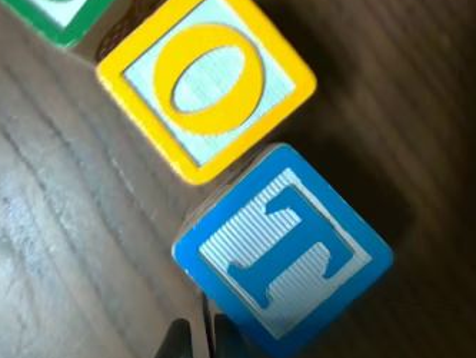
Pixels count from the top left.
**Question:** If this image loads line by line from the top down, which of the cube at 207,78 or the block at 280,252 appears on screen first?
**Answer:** the cube

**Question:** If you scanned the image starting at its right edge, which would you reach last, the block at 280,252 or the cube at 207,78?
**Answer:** the cube

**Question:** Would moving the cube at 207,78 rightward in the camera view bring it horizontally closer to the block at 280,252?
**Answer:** yes

